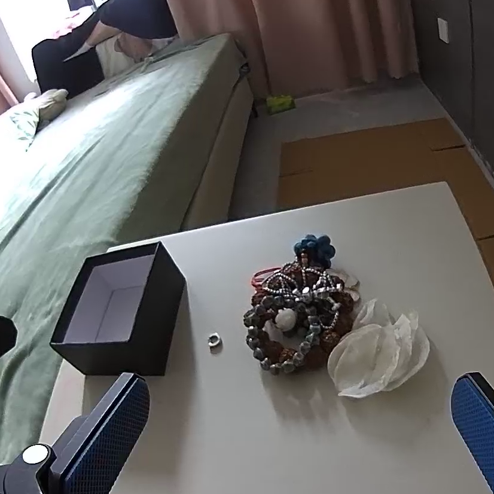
Gust hitting the black box at 116,320 on its centre-facing side: would it move left or right in the photo? Answer in JSON. Answer: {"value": "left"}
Pushing the black box at 116,320 rightward: does that bring it nearer the image centre? Answer in JSON. Answer: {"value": "yes"}
